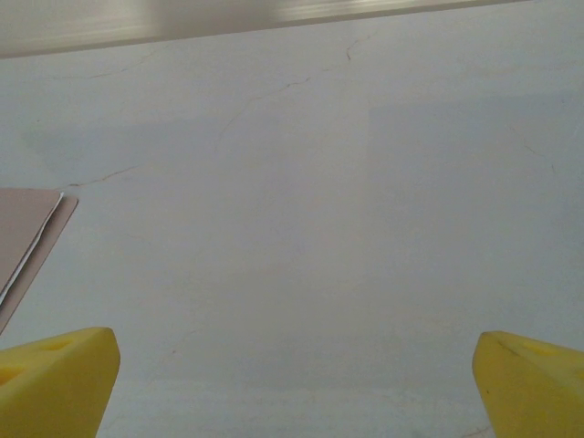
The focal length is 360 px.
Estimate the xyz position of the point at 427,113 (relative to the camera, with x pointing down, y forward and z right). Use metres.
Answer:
(-0.077, 0.260, 0.100)

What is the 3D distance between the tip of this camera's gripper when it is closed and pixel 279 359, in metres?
0.076

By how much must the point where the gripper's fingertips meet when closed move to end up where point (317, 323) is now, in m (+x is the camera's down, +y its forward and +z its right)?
(0.016, 0.077, 0.011)

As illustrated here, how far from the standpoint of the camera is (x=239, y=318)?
0.178 m

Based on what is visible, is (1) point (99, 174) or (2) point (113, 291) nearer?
(2) point (113, 291)

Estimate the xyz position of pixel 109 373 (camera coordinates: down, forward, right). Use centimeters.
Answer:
(4.0, 9.1, -4.7)

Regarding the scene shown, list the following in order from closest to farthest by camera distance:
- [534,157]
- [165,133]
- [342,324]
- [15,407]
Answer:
[15,407], [342,324], [534,157], [165,133]

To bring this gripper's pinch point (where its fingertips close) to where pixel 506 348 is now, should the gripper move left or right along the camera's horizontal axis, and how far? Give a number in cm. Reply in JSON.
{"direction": "right", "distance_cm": 4.8}

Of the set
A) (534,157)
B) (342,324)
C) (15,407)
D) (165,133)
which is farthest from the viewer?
(165,133)

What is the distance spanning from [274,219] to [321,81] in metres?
0.156

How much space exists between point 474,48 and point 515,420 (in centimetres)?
32.3

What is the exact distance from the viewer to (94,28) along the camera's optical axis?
424 millimetres

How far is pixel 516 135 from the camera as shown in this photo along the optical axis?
0.235m

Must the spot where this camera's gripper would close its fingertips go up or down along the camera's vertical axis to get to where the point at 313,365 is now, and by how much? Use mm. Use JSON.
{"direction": "down", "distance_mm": 32}

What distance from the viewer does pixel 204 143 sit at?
0.274 m

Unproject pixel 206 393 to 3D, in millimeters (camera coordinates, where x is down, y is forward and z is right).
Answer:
(77, 158, -37)

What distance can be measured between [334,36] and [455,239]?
0.263 metres

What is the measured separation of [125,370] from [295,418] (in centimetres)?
8.4

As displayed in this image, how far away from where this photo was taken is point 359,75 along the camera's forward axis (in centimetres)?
30.7

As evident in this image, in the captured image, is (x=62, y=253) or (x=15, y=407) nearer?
(x=15, y=407)

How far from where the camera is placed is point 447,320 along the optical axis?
0.540ft

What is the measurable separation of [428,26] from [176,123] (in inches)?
10.26

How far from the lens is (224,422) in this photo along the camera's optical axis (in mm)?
150

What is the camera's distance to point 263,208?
222 mm

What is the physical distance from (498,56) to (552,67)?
0.134 feet

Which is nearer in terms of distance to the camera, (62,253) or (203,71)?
(62,253)

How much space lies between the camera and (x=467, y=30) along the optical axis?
33.3cm
